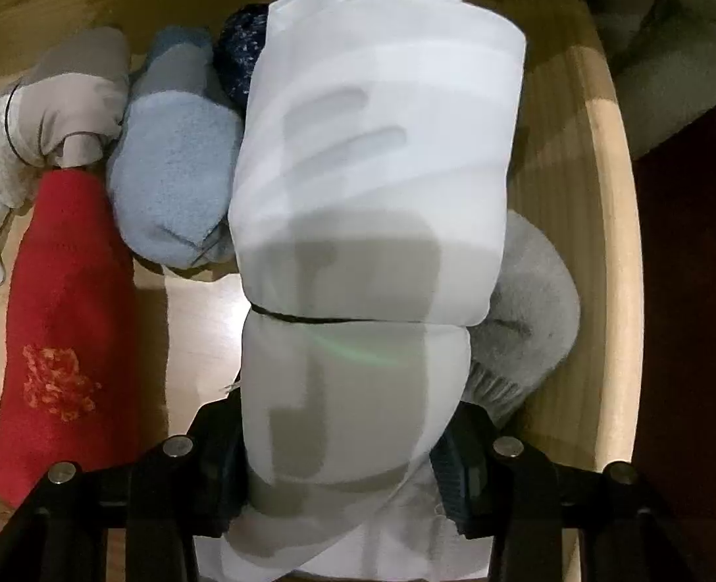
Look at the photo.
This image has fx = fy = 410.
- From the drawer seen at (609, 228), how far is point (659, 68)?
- 0.069 m.
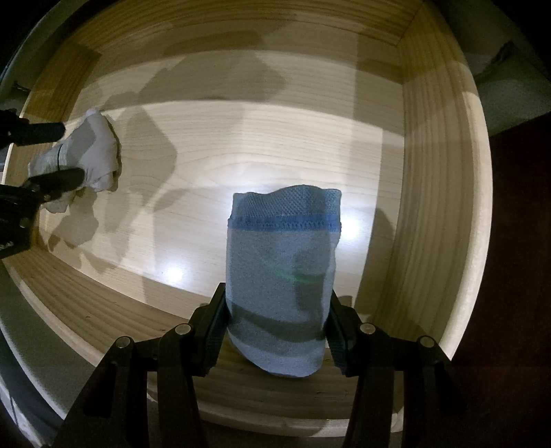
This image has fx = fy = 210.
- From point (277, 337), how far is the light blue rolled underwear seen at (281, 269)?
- 0.033 m.
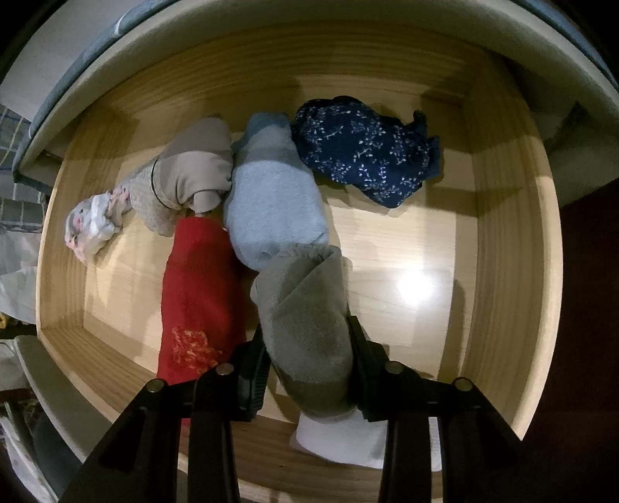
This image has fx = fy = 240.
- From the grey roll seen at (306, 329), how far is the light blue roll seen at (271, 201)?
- 0.074 m.
